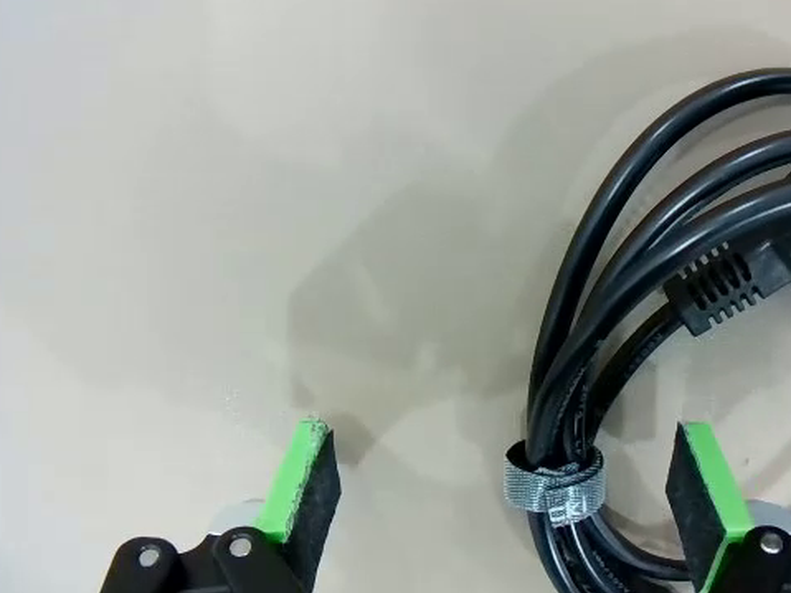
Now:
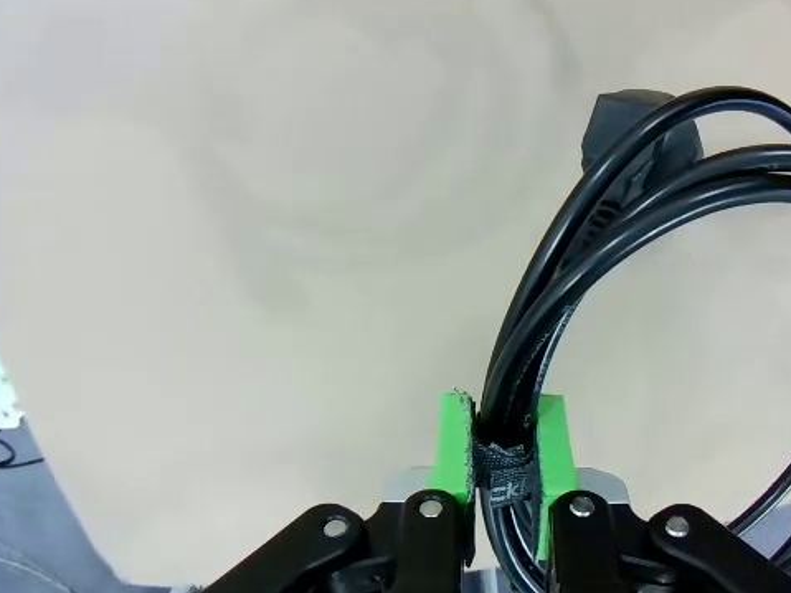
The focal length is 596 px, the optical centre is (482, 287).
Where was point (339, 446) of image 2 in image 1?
out of view
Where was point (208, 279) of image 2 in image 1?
[0, 332]
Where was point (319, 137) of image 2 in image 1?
[175, 124]
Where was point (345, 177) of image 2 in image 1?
[208, 206]
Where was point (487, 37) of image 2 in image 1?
out of view
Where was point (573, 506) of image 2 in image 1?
on the gripper
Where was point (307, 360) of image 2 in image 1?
[131, 493]
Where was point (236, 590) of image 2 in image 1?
on the gripper
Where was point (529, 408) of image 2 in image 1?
on the gripper
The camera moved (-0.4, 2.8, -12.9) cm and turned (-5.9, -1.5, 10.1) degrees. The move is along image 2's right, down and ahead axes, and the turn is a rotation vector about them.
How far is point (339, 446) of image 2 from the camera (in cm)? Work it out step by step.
Same point in image 1: out of view, so can't triangulate
Depth by eye ≈ 31.2 cm
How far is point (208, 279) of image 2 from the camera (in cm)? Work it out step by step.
Same point in image 1: (0, 332)
Lens distortion: too large to triangulate
Depth by eye ≈ 27.2 cm
